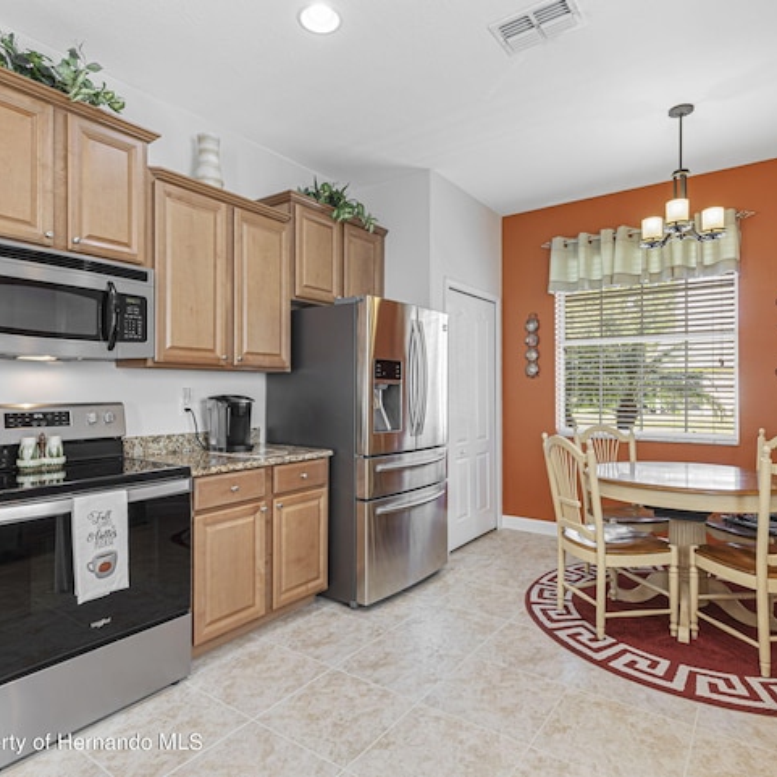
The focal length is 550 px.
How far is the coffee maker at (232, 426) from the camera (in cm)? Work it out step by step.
Edge pixels: (229, 394), (229, 451)
True size ≈ 32.2 cm
Size in pixels = 451 − 394 = 57 px
Depth = focal length × true size ÷ size in pixels = 550 × 32.2 ÷ 57 = 310.7 cm
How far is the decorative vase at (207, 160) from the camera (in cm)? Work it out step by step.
Edge pixels: (208, 134), (208, 185)
True size ≈ 28.5 cm
Size in pixels = 185 − 134 = 51 px
Depth = focal length × true size ÷ size in pixels = 550 × 28.5 ÷ 51 = 307.4 cm
